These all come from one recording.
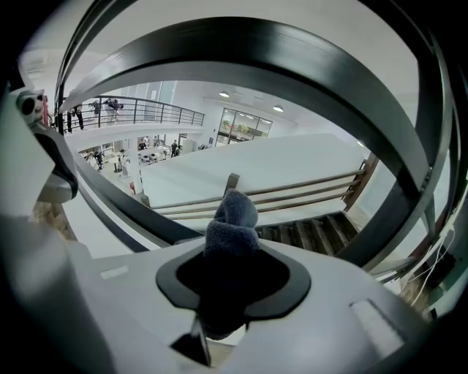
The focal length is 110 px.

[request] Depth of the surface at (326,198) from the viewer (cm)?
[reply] approx. 144 cm
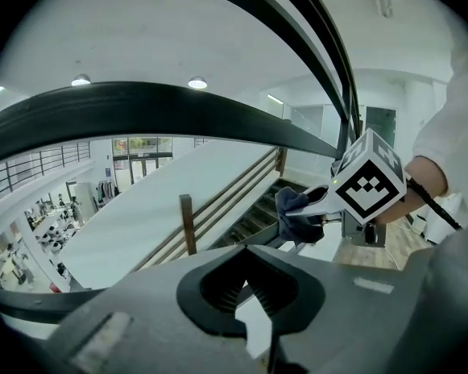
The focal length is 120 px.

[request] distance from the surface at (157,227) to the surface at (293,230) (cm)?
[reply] approx. 176 cm
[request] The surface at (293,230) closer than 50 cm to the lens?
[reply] yes
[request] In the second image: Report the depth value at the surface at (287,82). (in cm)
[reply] approx. 195 cm
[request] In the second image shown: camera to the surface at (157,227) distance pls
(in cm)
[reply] approx. 147 cm
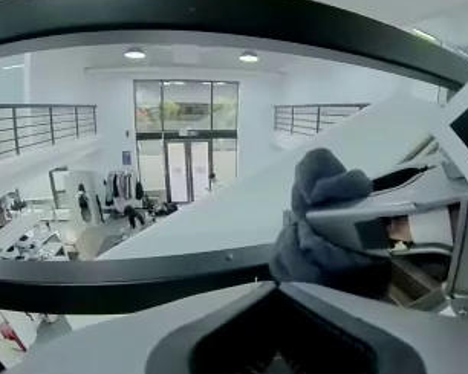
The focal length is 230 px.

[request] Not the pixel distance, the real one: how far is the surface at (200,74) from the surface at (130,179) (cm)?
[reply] approx. 403 cm
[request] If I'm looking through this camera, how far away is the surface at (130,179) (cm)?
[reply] approx. 729 cm
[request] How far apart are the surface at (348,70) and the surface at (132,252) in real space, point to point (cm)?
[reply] approx. 455 cm
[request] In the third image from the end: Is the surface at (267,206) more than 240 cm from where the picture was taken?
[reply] no
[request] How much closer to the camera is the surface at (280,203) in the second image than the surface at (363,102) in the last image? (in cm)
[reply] 330 cm
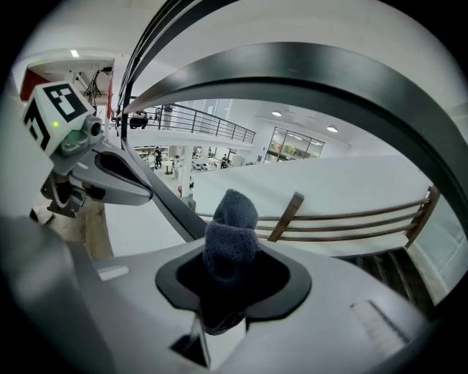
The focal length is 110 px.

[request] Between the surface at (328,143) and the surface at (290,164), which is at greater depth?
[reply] the surface at (328,143)
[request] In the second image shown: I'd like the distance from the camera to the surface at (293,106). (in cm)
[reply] approx. 360 cm
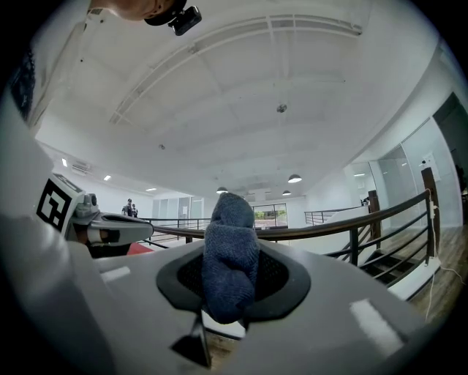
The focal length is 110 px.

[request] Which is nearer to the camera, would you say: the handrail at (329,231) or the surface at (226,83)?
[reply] the handrail at (329,231)
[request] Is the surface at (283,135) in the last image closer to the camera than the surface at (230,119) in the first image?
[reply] yes
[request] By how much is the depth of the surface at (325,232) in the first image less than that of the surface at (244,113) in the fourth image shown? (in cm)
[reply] 436 cm
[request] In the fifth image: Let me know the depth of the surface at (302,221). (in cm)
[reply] approx. 691 cm
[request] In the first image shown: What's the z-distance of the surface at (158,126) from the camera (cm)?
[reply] approx. 347 cm
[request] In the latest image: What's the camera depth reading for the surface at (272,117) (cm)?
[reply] approx. 265 cm
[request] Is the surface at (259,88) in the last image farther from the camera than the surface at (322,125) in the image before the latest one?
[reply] no
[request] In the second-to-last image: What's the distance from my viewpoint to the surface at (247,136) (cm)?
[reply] approx. 700 cm
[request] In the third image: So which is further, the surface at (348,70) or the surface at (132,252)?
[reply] the surface at (348,70)
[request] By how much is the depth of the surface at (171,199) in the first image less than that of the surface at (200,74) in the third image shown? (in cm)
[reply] 488 cm
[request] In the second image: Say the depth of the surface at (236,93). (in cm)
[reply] approx. 327 cm
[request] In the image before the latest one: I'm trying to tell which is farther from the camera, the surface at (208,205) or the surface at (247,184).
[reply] the surface at (208,205)
